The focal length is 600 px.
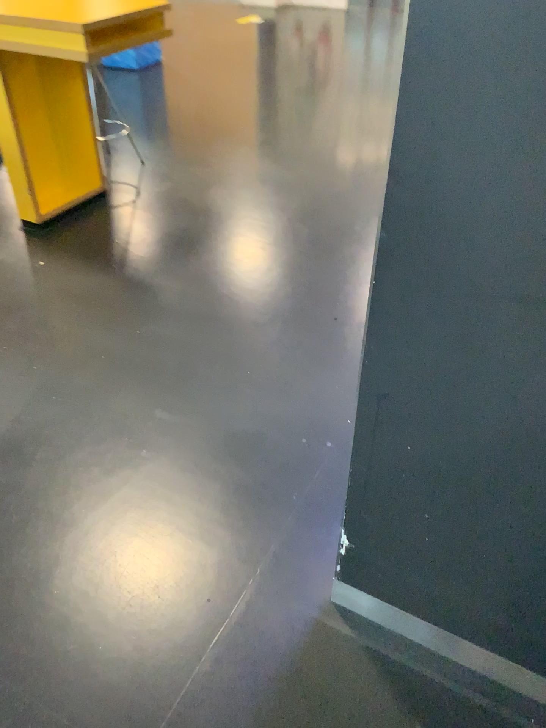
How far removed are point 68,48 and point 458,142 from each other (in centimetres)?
215

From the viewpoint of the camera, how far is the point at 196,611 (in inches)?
52.7

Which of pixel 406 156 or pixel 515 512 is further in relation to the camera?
pixel 515 512

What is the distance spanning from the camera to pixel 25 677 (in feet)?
4.06

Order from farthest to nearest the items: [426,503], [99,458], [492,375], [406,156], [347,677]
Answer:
[99,458]
[347,677]
[426,503]
[492,375]
[406,156]

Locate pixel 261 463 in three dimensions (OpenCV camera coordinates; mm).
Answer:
(-28, 298, 1676)

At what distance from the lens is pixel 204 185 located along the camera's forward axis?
3.14 m

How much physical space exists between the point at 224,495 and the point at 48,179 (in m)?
1.96

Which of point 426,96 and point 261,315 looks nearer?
point 426,96

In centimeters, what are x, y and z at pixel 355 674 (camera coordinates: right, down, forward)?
(17, 65, 124)

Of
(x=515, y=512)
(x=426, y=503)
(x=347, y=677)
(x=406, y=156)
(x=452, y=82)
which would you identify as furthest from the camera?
(x=347, y=677)

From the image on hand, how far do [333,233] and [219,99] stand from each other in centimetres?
213

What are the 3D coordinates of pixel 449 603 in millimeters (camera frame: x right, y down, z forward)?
(348, 484, 1184)

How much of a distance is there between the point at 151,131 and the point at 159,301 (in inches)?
77.0

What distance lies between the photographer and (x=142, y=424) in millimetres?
1796

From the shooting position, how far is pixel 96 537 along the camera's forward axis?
1484mm

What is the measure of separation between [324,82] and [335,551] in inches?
160

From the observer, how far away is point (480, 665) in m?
1.24

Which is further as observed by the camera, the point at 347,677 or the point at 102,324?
the point at 102,324

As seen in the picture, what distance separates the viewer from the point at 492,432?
895mm

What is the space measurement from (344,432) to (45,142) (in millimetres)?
2010

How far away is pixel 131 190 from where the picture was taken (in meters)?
3.08

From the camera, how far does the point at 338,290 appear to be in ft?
7.75
